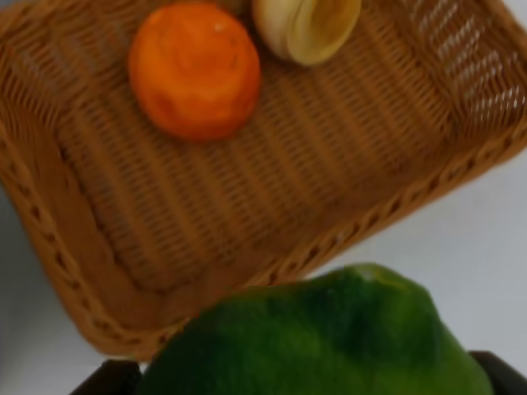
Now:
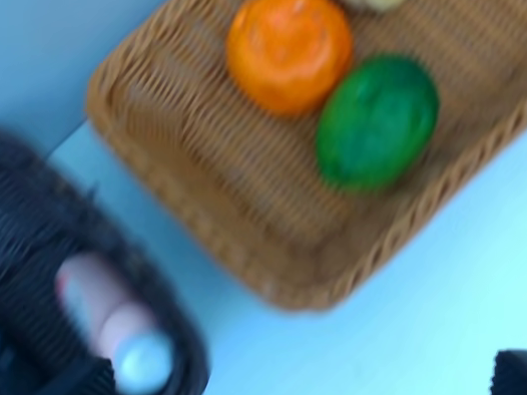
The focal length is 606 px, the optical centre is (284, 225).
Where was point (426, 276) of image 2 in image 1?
hidden
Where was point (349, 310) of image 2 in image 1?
hidden
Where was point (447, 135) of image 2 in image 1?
[324, 208]
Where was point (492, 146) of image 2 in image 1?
[365, 223]
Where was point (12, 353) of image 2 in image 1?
out of view
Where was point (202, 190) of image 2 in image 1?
[58, 191]
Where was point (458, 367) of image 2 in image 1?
out of view
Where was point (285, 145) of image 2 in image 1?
[162, 173]
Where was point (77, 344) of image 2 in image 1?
out of view
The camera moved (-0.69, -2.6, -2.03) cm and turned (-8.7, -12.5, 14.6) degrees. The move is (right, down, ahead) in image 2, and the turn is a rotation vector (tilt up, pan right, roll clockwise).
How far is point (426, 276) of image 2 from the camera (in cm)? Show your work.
In image 1: hidden, so can't triangulate
Depth ≈ 36.9 cm
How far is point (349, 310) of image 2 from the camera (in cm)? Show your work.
In image 1: hidden, so can't triangulate
Depth ≈ 37.2 cm
